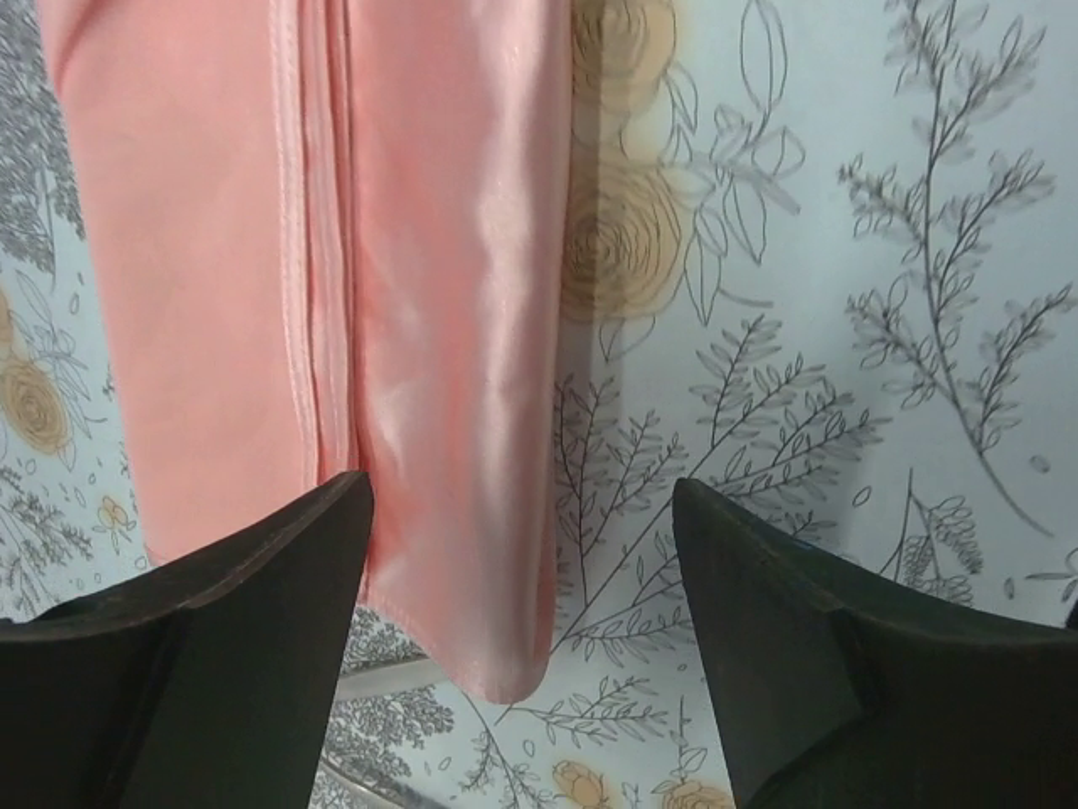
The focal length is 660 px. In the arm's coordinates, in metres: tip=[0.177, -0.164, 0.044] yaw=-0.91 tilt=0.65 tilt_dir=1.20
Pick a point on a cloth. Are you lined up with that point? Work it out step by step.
Cloth: at (324, 184)
Spot straight below the gripper: (532, 475)
Offset right in the image ≈ -0.059 m
Offset up in the image ≈ 0.065 m
Image right, in the arm's axes = (cos(yaw), sin(yaw)) = (cos(-0.91), sin(-0.91)) = (0.614, -0.790)
Image up, in the arm's axes = (-sin(yaw), cos(yaw)) = (0.790, 0.614)
Move = offset right * image right + offset up * image up = -0.059 * (0.614, -0.790) + 0.065 * (0.790, 0.614) = (0.015, 0.087) m
Goal = tip + move = (0.177, -0.164) + (0.015, 0.087) = (0.192, -0.077) m
Length of the move = sqrt(0.015^2 + 0.087^2) = 0.088 m
Lined up (within 0.02 m)? 0.088 >= 0.02, so no
